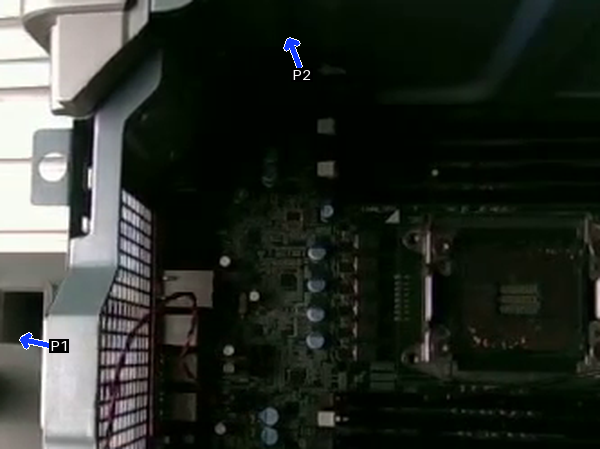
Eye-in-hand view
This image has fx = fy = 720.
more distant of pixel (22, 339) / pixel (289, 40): pixel (22, 339)
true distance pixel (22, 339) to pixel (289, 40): 18.8 cm
